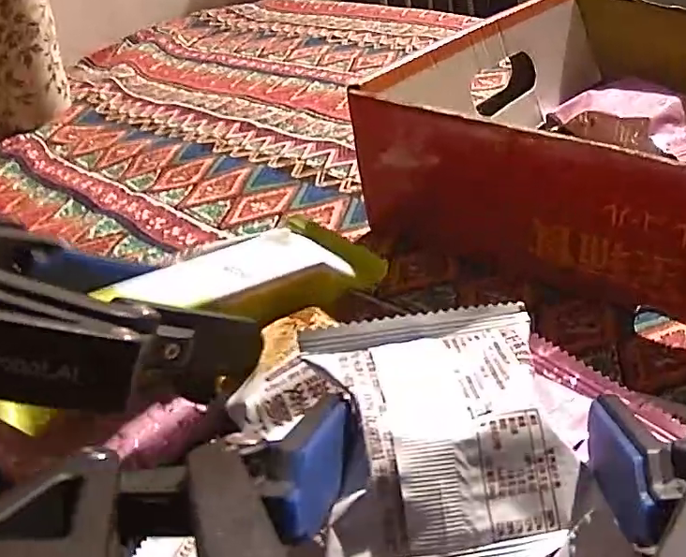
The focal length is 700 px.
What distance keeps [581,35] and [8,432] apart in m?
0.39

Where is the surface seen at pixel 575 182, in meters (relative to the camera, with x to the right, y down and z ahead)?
(0.080, -0.033, 0.230)

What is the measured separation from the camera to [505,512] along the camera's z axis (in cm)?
12.1

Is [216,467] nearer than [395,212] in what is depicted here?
Yes

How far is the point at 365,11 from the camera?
66.2cm

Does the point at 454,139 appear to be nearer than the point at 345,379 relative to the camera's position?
No

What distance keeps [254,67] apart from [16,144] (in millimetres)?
205

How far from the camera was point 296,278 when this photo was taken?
0.24m

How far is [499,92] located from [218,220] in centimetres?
16.4

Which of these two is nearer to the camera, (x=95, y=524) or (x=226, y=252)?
(x=95, y=524)

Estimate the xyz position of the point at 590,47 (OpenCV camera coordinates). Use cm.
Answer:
(15.9, -15.3, 41.9)

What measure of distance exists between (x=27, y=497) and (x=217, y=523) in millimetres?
26

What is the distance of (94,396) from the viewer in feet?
0.52

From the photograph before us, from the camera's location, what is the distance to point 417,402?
0.437 feet

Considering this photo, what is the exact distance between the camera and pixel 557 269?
10.20 inches

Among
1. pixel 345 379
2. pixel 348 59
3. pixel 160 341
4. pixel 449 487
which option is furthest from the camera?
pixel 348 59

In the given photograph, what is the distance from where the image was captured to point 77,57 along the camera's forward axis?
66.4cm

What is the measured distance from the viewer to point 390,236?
31.4 centimetres

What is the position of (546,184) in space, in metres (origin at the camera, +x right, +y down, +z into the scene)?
(0.072, -0.033, 0.239)

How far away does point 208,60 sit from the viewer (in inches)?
23.57

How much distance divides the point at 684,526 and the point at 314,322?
0.553ft

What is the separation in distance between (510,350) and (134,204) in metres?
0.29

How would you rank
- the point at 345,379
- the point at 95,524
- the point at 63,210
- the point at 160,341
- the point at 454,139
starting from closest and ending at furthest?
the point at 95,524
the point at 345,379
the point at 160,341
the point at 454,139
the point at 63,210
